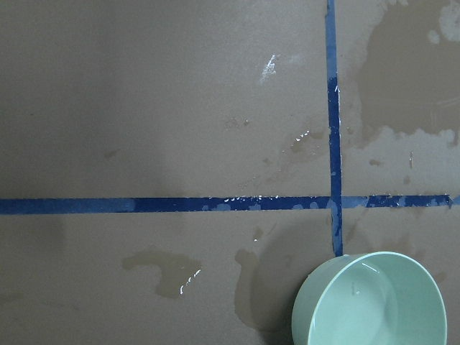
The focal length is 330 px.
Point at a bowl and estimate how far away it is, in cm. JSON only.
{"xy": [374, 298], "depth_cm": 27.1}
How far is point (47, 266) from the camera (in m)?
0.209
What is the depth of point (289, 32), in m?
0.270
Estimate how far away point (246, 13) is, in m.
0.259
